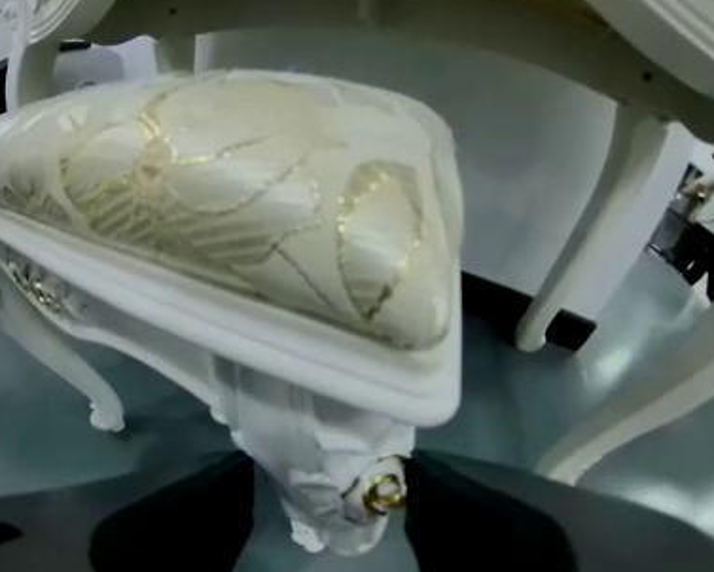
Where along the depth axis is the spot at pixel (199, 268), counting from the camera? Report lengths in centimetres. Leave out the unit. 6.7
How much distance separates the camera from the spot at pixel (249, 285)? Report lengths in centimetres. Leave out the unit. 6.6
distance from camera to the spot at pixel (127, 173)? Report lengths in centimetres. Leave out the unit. 6.1
